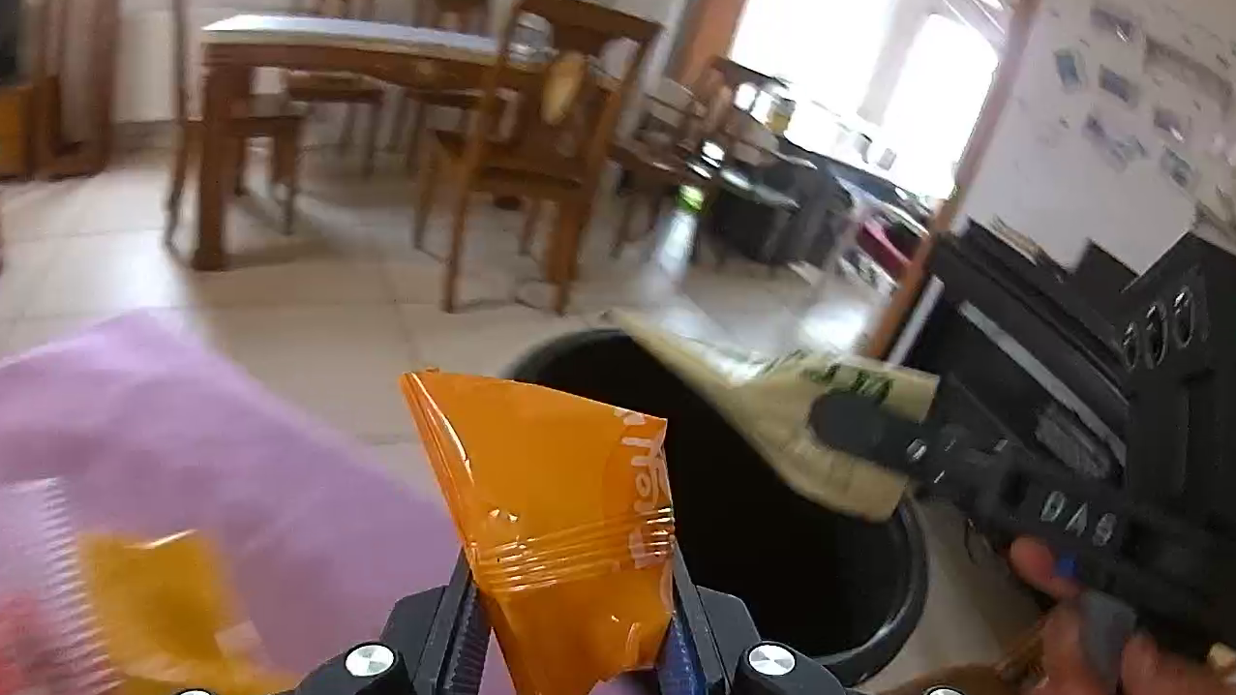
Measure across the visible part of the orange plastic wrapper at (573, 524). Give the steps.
Actual size ~ 3.7 cm
Edge pixels: (466, 562), (670, 491)
Size in the image = sqrt((670 - 466)**2 + (562 - 491)**2) = 216 px
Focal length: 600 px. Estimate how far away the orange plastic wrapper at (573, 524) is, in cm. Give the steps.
Depth = focal length * actual size / size in the image = 600 * 3.7 / 216 = 10.3 cm
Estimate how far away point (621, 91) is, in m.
1.513
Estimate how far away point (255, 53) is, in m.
1.274
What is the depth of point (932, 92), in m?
3.528
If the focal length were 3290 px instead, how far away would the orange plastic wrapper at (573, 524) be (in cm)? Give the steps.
Depth = focal length * actual size / size in the image = 3290 * 3.7 / 216 = 56.4 cm
